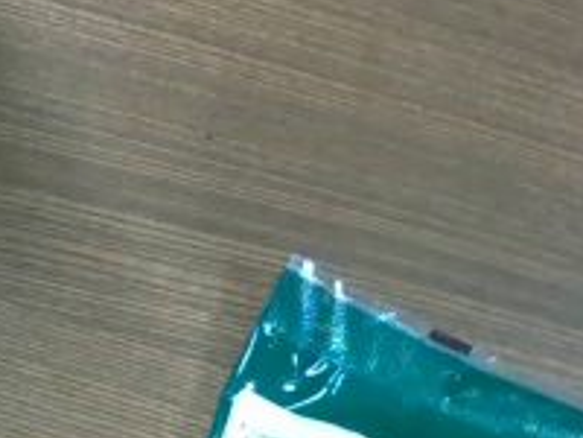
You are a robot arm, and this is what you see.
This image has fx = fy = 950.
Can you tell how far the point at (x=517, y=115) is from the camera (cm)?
37.3 cm or so.
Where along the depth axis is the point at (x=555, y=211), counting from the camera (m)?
Approximately 0.366 m.
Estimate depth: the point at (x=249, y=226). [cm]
The point at (x=249, y=226) sits about 32.5 cm away.
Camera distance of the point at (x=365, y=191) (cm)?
34.3 cm or so.
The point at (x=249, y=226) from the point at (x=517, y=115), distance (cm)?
That's roughly 11.6 cm.
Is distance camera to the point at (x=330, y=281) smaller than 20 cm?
No.
